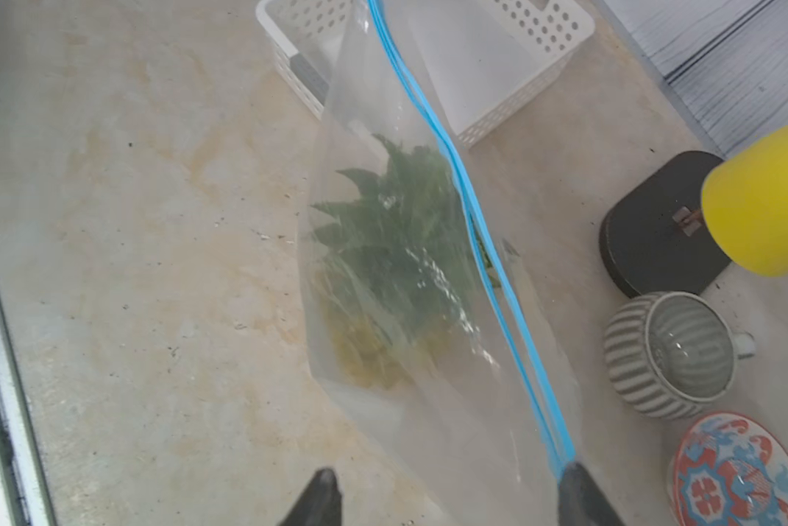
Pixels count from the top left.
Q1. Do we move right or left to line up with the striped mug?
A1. right

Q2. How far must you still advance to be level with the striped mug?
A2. approximately 24.8cm

